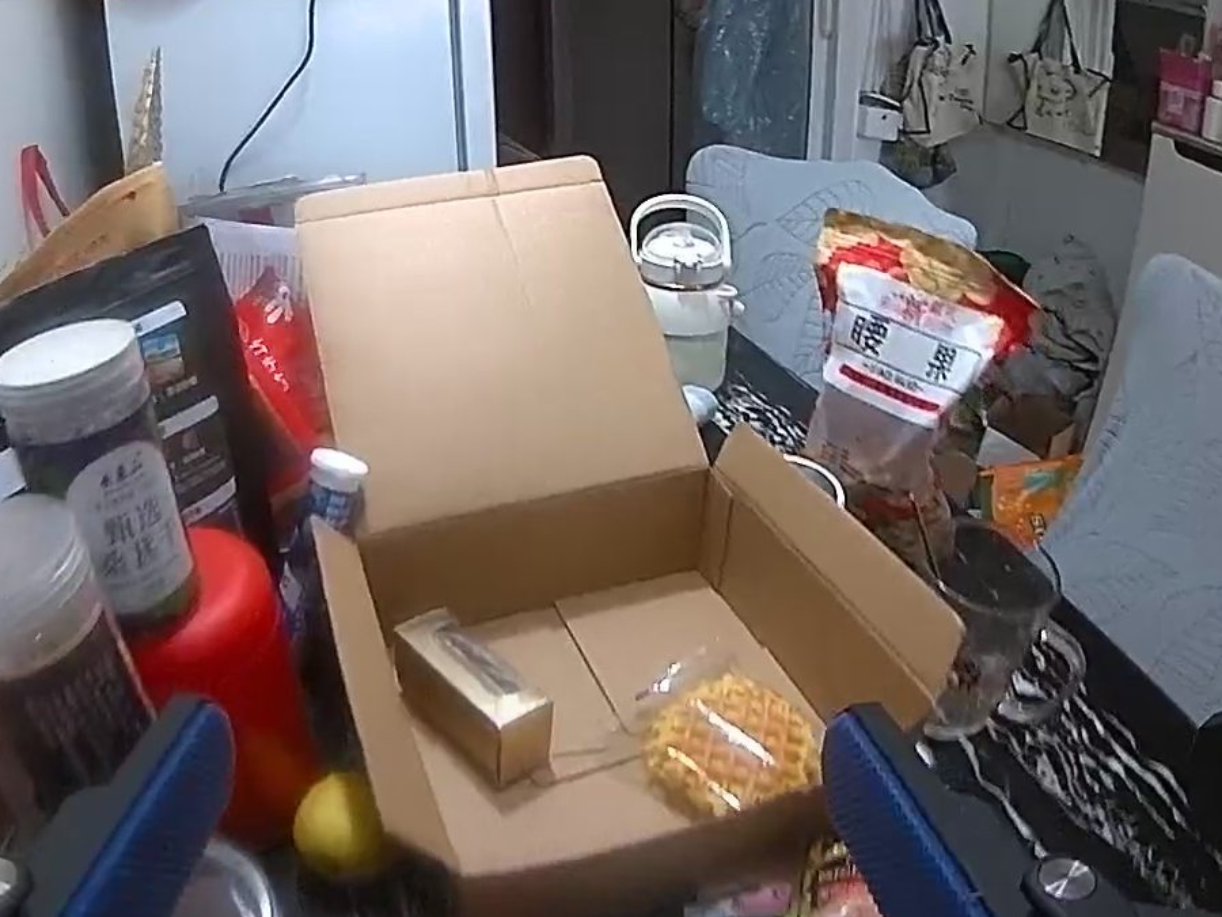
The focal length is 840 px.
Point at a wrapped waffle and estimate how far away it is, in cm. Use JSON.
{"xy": [728, 760], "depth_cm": 40.3}
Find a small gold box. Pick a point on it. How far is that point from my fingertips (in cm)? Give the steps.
Where the fingertips would meet: at (518, 692), depth ≈ 13.1 cm
Small gold box: at (477, 692), depth ≈ 42.5 cm
Forward = object depth - fingertip depth = 42.5 - 13.1 = 29.4 cm
Right of the fingertips ≈ -2.2 cm
Down from the fingertips ≈ 7.8 cm
Straight-line distance = √(forward² + right² + down²) = √(29.4² + (-2.2)² + 7.8²) = 30.5 cm
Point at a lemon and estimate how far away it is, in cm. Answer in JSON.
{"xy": [341, 821], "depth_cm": 35.6}
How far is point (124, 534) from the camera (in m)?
0.28
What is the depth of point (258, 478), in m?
0.47
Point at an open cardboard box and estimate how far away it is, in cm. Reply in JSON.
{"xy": [850, 590], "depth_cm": 41.4}
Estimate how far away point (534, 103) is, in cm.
379.9
